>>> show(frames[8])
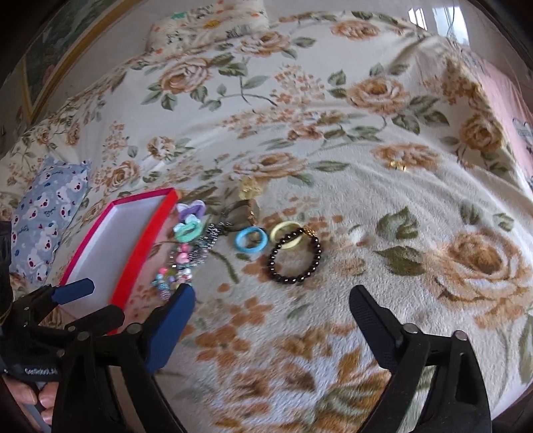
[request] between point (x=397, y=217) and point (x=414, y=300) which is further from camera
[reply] Point (x=397, y=217)
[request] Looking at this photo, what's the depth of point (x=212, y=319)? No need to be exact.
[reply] Around 173 mm
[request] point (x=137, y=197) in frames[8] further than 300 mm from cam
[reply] Yes
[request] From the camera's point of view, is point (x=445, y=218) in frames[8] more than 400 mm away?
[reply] No
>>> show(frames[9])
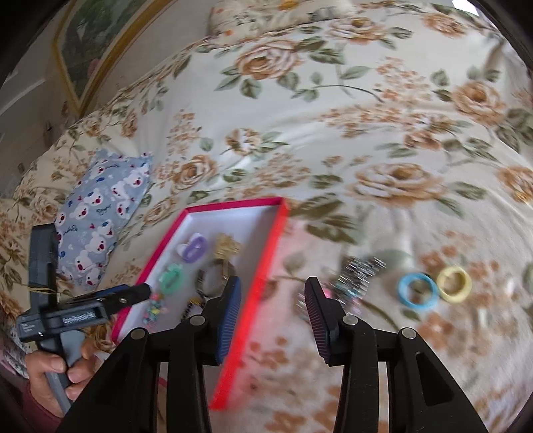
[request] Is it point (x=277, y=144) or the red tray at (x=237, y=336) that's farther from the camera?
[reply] Point (x=277, y=144)
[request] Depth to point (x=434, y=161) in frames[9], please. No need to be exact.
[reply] Around 255 mm
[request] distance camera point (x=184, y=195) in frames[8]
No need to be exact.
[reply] Around 390 mm
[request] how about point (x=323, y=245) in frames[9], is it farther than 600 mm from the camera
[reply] No
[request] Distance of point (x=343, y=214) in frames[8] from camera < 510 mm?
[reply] Yes
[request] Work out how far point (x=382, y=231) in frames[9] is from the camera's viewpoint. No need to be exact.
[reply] Around 221 mm
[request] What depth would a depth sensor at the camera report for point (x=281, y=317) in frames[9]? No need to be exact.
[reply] Around 197 mm
